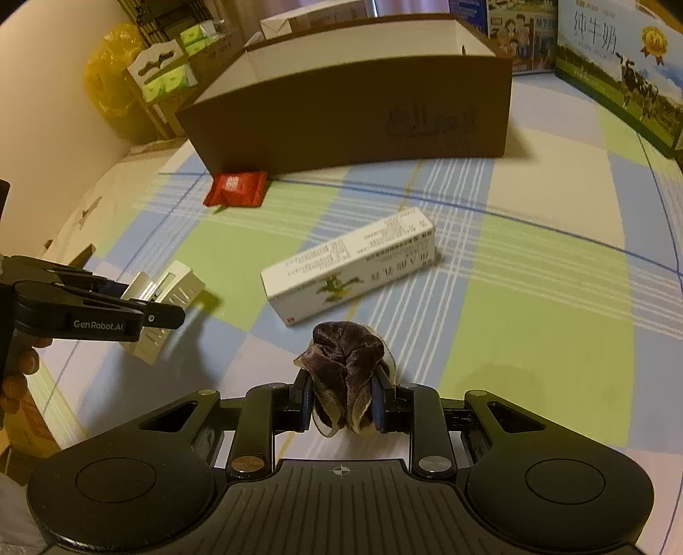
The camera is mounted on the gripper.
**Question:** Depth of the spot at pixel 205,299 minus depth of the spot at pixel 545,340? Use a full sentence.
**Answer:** Along the optical axis, the spot at pixel 205,299 lies beyond the spot at pixel 545,340 by 8.5 centimetres.

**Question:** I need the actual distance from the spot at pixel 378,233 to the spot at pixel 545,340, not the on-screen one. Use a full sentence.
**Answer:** The vector from the spot at pixel 378,233 to the spot at pixel 545,340 has a length of 14.2 centimetres.

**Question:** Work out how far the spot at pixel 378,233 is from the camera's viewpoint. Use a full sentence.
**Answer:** Seen from the camera, the spot at pixel 378,233 lies at a depth of 21.9 centimetres.

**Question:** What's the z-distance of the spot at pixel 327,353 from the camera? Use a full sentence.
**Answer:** The spot at pixel 327,353 has a depth from the camera of 13.2 centimetres.

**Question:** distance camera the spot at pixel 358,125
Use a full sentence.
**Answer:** The camera depth at the spot at pixel 358,125 is 28.1 centimetres.

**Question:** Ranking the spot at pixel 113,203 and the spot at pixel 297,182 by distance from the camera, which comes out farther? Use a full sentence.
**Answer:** When the spot at pixel 113,203 and the spot at pixel 297,182 are compared by camera distance, the farther is the spot at pixel 113,203.

